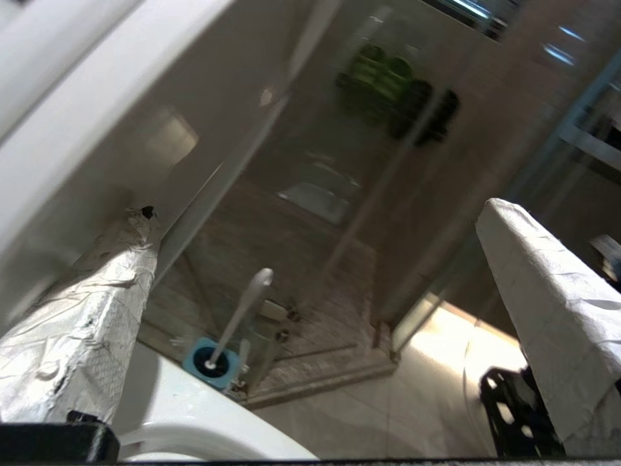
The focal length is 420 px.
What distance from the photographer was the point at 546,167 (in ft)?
3.88

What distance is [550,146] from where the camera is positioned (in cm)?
114.3

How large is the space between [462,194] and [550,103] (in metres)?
0.32

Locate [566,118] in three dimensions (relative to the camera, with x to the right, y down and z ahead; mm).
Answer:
(639, -287, 1103)

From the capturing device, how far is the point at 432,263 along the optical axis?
1.36 m

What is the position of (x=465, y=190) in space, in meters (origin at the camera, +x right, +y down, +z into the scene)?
(0.457, -0.126, 1.291)

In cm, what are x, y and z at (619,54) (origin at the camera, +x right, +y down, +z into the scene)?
(69.3, -40.3, 100.0)

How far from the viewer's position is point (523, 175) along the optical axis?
1197 mm

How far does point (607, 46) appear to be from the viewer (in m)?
1.02

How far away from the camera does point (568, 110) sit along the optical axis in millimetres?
1092

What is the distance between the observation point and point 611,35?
1.02m

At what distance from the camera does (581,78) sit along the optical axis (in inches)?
41.75

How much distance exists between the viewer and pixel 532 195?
49.27 inches
